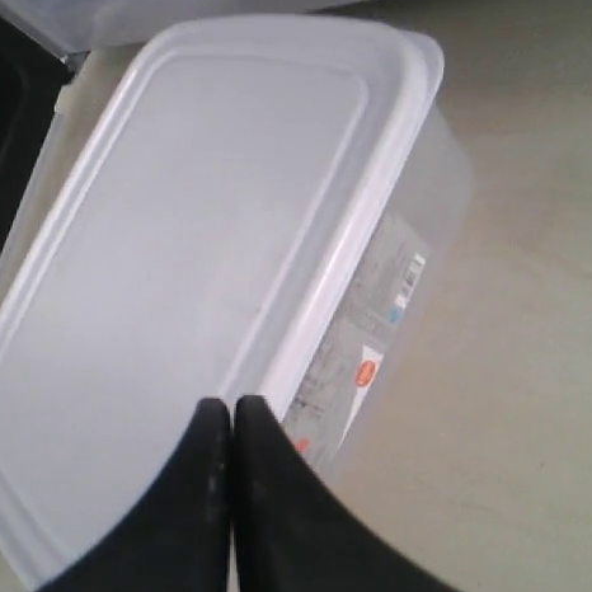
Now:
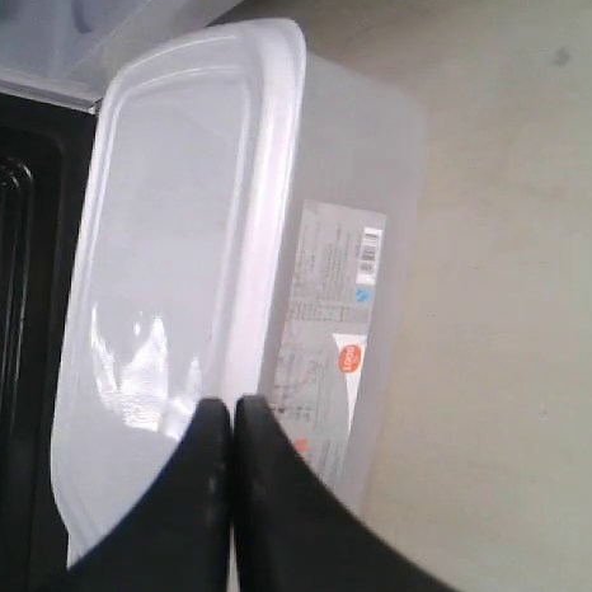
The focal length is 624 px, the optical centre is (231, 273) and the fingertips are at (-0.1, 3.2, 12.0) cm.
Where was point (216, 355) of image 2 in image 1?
[265, 329]
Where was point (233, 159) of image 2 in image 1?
[332, 147]
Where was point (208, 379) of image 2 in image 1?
[247, 354]
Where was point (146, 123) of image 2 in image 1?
[200, 86]
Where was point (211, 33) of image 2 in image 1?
[327, 22]
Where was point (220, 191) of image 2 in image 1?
[305, 174]
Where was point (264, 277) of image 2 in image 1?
[344, 270]
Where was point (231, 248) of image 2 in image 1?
[307, 233]
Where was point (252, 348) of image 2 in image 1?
[312, 332]
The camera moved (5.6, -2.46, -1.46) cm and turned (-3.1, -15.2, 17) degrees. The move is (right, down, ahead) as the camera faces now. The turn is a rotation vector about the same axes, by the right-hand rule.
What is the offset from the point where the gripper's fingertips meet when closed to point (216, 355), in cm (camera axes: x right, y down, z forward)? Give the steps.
Match in image 1: (265, 329)
Lens distortion: small
Without the rotation = (265, 329) rotated by (3.1, 15.2, -17) degrees = (446, 259)
Shift in x = 446 - 216 = 230 px
Pixels from centre = 446 - 231 = 215 px
Depth = (focal length * move right - pixels from centre * move ahead) / shift = (624 * 5.6 - 215 * (-1.46)) / 230 = (3494.4 - (-313.9)) / 230 = 3808.3 / 230 = 16.6 cm
Right of the camera = (x - centre x) * depth / focal length = (216 - 231) * 16.6 / 624 = -0.4 cm
Down from the camera = (y - centre y) * depth / focal length = (355 - 273) * 16.6 / 624 = 2.2 cm
From the fingertips = (right, down, depth) - fingertips = (-0.4, 2.2, 16.6) - (-0.1, 3.2, 12.0) = (-0.3, -1.0, 4.6) cm
Would closing now pinch that exact spot? no
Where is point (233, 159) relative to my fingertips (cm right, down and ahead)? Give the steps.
Match in image 1: (332, 147)
Lens distortion: small
Without the rotation = (332, 147) rotated by (3.1, 15.2, -17) degrees = (462, 49)
Shift in x = 462 - 233 = 229 px
Pixels from centre = 462 - 231 = 231 px
Depth = (focal length * move right - pixels from centre * move ahead) / shift = (624 * 5.6 - 231 * (-1.46)) / 229 = (3494.4 - (-337.26)) / 229 = 3831.66 / 229 = 16.7 cm
Right of the camera = (x - centre x) * depth / focal length = (233 - 231) * 16.7 / 624 = 0.1 cm
Down from the camera = (y - centre y) * depth / focal length = (159 - 273) * 16.7 / 624 = -3.1 cm
From the fingertips = (right, down, depth) - fingertips = (0.1, -3.1, 16.7) - (-0.1, 3.2, 12.0) = (0.2, -6.3, 4.7) cm
Would closing now pinch that exact spot? no
